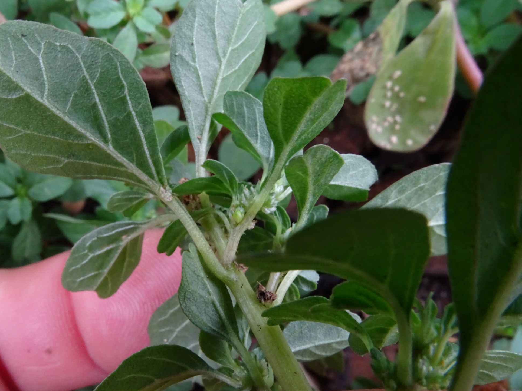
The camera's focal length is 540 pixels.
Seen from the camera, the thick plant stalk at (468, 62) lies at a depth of 3.9 inches.
